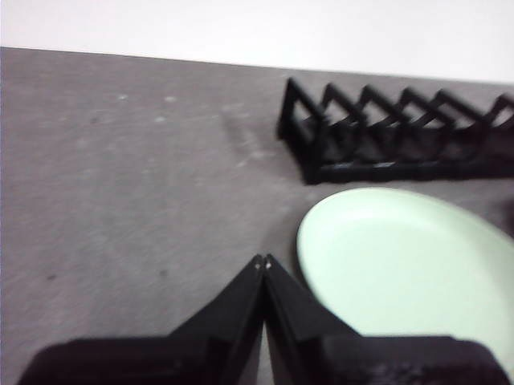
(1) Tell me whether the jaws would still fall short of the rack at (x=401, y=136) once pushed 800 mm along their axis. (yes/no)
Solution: No
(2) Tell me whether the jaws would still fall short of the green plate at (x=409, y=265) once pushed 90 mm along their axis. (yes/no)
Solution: Yes
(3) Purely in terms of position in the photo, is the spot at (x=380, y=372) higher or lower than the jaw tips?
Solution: The spot at (x=380, y=372) is lower in the photo.
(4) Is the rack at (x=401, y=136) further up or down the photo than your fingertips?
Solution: In the photo, the rack at (x=401, y=136) appears further up.
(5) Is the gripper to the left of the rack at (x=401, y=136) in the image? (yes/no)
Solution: Yes
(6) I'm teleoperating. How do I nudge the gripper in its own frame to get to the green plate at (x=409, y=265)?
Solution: The gripper should go 123 mm to the right, 95 mm down and 163 mm forward.
